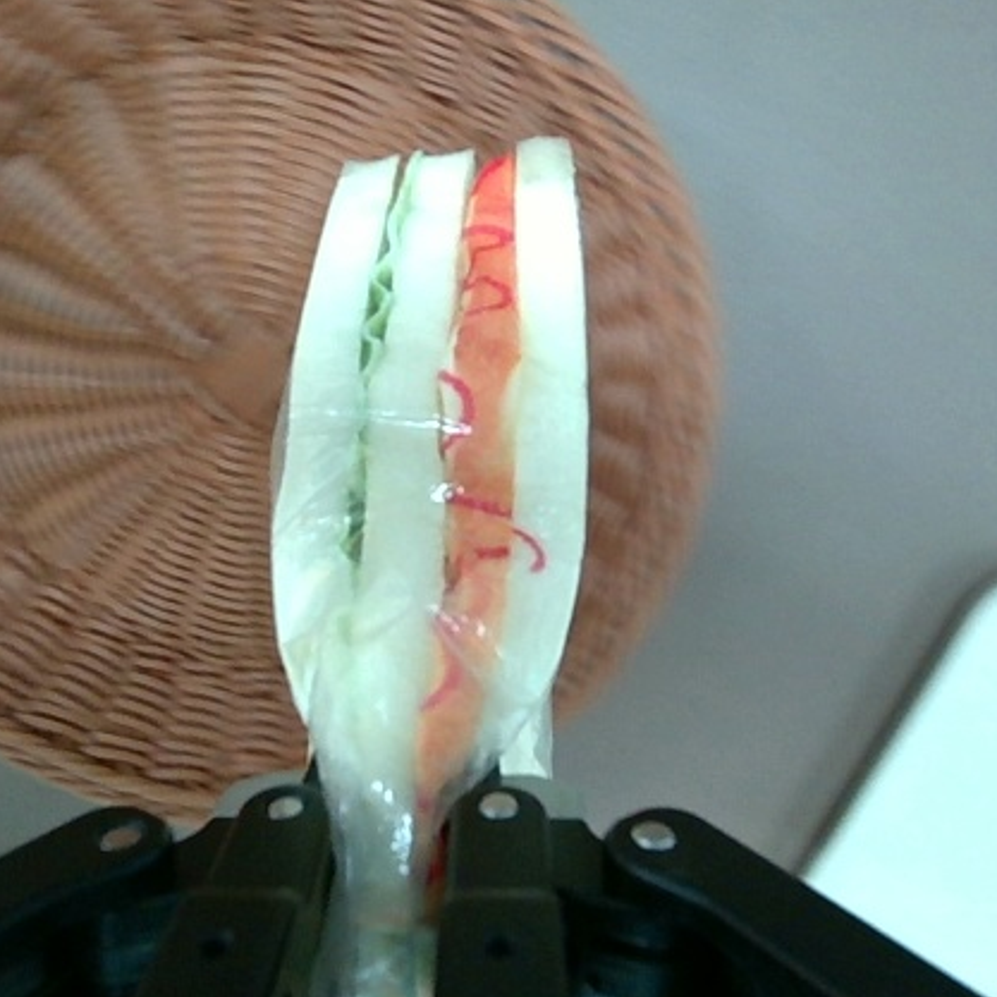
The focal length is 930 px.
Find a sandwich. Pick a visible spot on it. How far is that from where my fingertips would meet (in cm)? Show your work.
Where the fingertips would meet: pixel (420, 735), depth ≈ 16.3 cm
Sandwich: pixel (436, 474), depth ≈ 15.1 cm
Forward = object depth - fingertip depth = 15.1 - 16.3 = -1.2 cm
Right of the fingertips ≈ 0.3 cm
Down from the fingertips ≈ -4.6 cm
Distance = √(forward² + right² + down²) = √((-1.2)² + 0.3² + (-4.6)²) = 4.8 cm
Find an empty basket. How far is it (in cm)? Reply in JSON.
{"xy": [29, 376], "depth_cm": 32.0}
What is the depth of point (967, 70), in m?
0.306
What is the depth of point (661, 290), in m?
0.264
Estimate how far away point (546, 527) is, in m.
0.148
